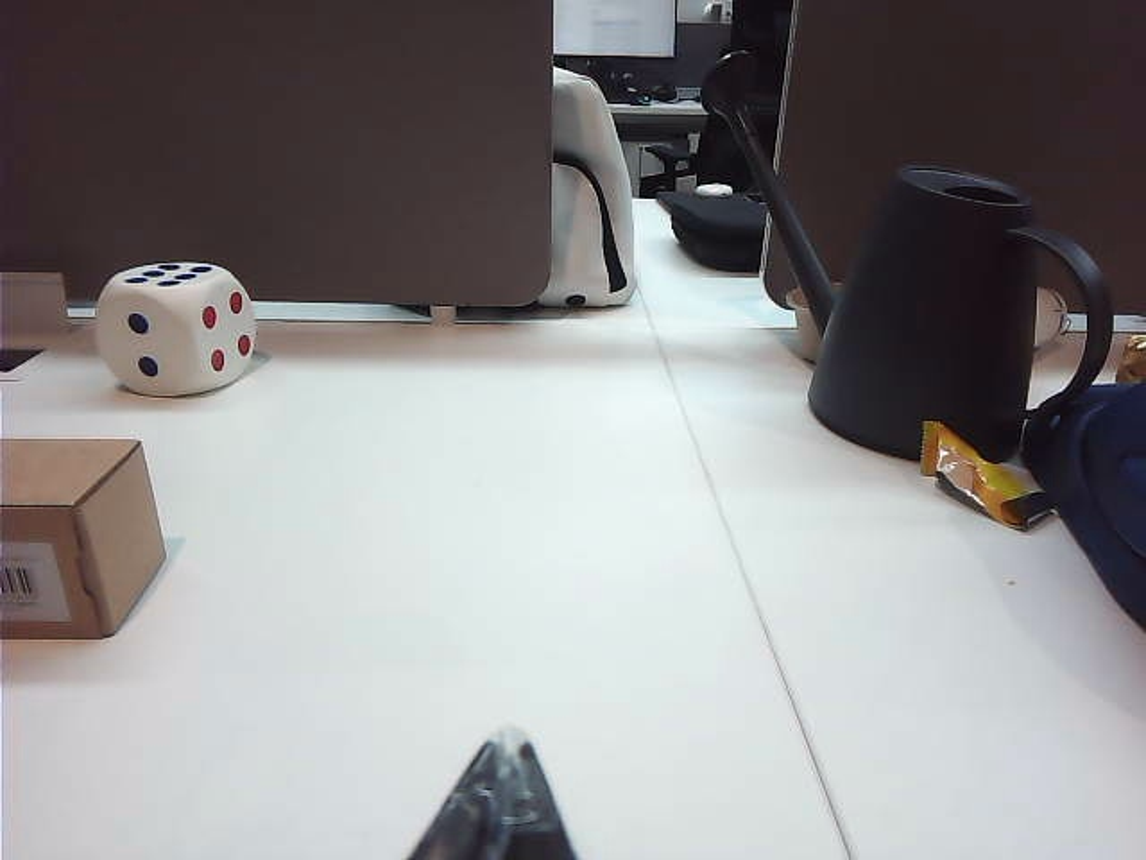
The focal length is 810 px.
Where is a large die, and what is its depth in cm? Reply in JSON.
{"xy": [172, 326], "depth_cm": 57.3}
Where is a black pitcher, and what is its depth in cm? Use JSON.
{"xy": [940, 314], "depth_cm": 50.8}
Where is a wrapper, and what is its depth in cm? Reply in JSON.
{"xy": [983, 473], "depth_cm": 48.9}
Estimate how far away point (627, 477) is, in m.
0.506
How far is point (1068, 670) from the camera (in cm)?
35.9
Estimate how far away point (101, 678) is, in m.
0.337
